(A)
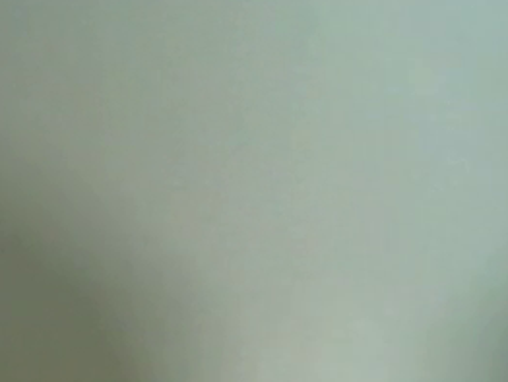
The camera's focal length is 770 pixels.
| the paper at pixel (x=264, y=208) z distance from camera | 4 inches. |
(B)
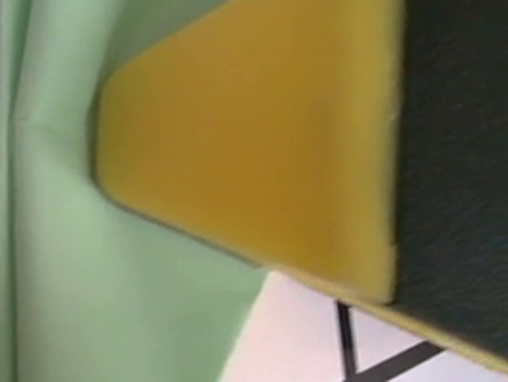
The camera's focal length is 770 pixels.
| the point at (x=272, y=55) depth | 3 inches. |
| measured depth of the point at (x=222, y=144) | 3 inches. |
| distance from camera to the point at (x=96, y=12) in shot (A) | 3 inches. |
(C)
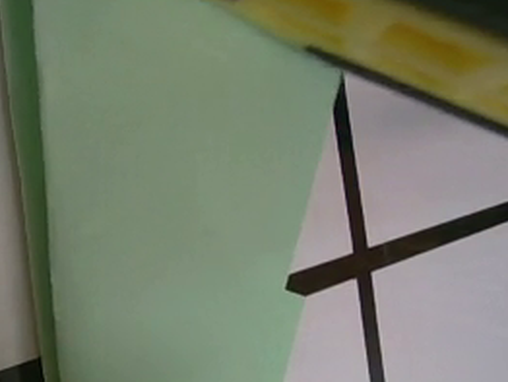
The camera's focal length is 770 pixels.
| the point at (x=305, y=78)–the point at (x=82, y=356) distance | 2 inches. |
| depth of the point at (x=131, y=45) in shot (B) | 4 inches. |
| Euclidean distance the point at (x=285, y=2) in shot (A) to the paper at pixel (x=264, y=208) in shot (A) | 1 inch. |
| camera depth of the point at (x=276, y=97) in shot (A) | 4 inches. |
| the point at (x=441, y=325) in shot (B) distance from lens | 3 inches. |
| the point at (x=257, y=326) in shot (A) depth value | 4 inches. |
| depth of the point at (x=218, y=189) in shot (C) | 4 inches. |
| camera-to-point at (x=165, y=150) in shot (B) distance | 3 inches. |
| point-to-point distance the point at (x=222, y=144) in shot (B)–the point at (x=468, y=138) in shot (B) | 1 inch. |
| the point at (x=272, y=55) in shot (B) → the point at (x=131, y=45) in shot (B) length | 1 inch. |
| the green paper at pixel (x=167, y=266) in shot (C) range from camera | 4 inches. |
